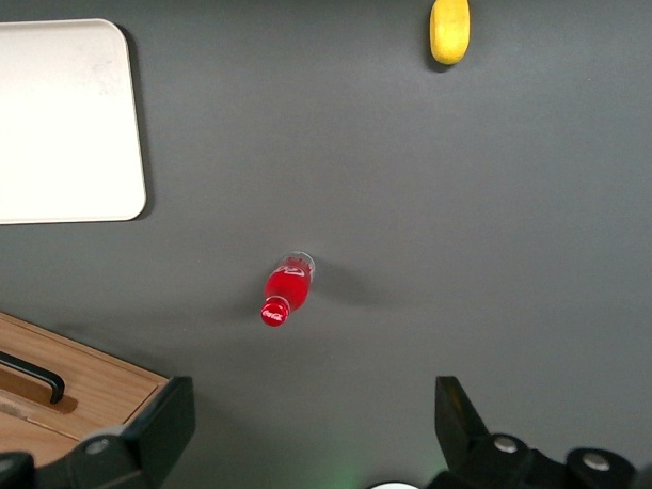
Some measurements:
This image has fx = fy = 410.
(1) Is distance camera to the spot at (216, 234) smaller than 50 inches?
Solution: yes
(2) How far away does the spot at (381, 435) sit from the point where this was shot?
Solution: Looks like 26.4 inches.
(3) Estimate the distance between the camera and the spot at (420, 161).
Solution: Looks like 23.1 inches.
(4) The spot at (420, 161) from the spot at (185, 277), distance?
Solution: My estimate is 15.4 inches.
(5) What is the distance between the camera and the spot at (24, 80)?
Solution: Depth: 22.8 inches.
